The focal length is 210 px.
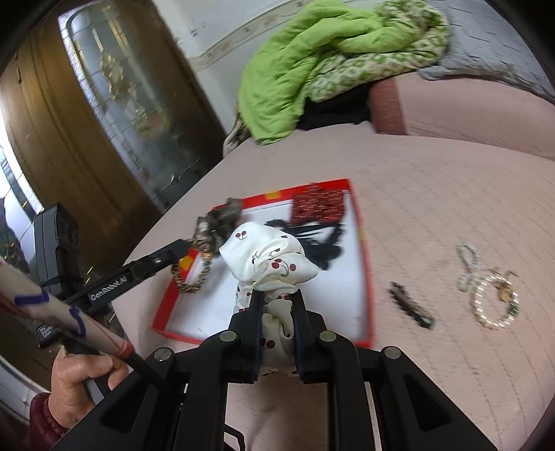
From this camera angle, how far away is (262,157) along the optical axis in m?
0.605

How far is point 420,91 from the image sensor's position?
0.364 m

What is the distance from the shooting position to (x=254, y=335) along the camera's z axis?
82 mm

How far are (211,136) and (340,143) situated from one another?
841 mm

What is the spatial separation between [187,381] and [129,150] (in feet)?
3.360

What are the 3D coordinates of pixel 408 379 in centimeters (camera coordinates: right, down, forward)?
(4.7, 4.9, 5.2)

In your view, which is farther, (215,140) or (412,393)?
(215,140)

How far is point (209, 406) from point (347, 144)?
1.879 feet

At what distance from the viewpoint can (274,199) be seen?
0.375m

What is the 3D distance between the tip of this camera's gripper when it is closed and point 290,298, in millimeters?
19

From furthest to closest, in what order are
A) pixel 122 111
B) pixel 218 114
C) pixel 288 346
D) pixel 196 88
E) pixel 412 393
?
pixel 218 114 > pixel 196 88 > pixel 122 111 > pixel 288 346 > pixel 412 393

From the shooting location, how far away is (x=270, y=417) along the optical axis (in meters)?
0.148

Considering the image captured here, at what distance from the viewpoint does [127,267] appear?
0.436ft

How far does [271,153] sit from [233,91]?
71.4 centimetres

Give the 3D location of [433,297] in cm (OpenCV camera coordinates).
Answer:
(16.6, 6.0, 17.1)

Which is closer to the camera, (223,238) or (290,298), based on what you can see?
(290,298)

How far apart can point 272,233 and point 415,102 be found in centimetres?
58.9

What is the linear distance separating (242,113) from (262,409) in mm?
838

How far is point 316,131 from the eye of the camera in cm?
59.2

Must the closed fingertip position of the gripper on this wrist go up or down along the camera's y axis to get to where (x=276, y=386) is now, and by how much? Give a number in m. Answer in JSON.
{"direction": "down", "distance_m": 0.103}

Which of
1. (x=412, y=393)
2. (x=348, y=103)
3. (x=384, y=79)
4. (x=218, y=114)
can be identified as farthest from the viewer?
(x=218, y=114)

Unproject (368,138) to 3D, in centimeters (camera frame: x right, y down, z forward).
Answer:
(25.6, -27.1, 48.8)

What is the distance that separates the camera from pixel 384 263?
22.7 cm

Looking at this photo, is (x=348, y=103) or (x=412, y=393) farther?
(x=348, y=103)

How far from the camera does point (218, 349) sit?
70 millimetres

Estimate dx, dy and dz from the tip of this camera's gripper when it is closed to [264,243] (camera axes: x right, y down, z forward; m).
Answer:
(-0.007, -0.034, -0.002)

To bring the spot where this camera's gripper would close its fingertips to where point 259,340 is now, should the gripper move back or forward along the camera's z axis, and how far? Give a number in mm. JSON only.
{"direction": "back", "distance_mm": 48}
